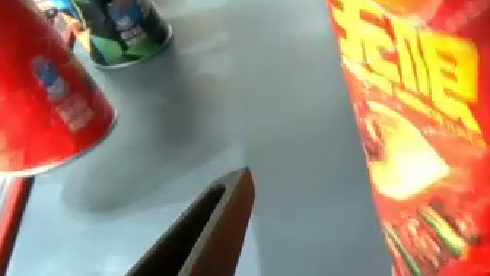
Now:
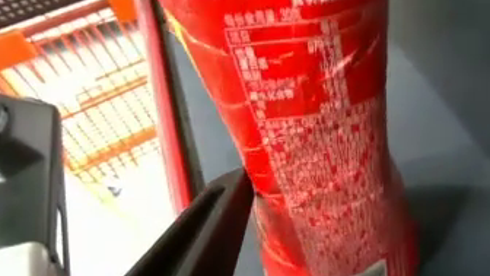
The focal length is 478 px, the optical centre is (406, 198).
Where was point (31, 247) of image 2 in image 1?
out of view
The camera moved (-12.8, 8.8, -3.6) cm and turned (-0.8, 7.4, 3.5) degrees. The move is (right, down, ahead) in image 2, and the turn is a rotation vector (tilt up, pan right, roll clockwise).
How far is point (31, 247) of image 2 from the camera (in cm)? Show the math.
In image 1: out of view, so can't triangulate
Depth: about 37.3 cm
